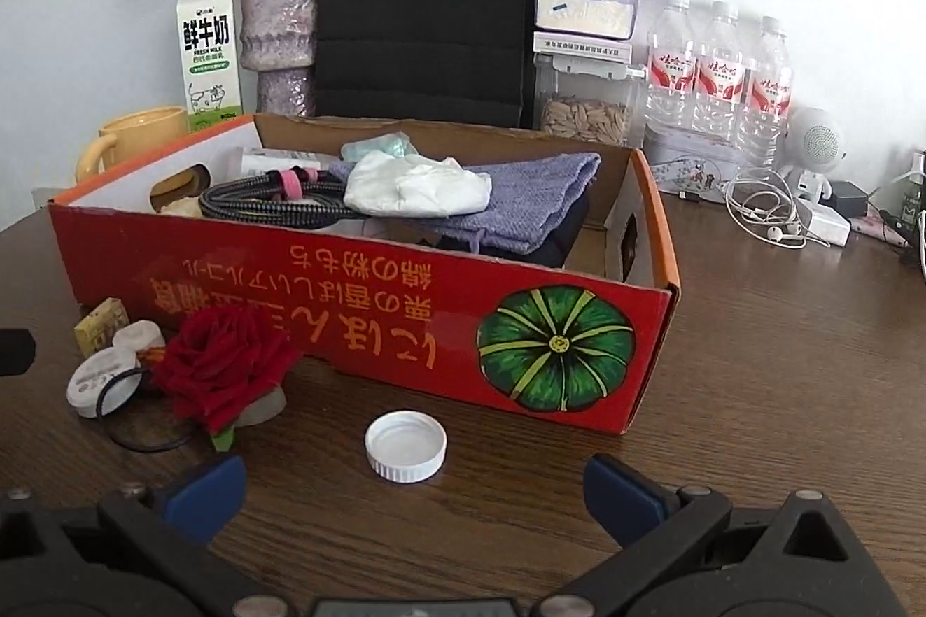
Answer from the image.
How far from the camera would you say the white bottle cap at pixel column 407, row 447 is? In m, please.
Roughly 0.19 metres.
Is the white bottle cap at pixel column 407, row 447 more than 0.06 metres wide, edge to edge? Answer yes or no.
No.
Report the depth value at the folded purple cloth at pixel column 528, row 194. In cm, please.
Roughly 25 centimetres.
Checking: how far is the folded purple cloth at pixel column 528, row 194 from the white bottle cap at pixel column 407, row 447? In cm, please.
Roughly 14 centimetres.
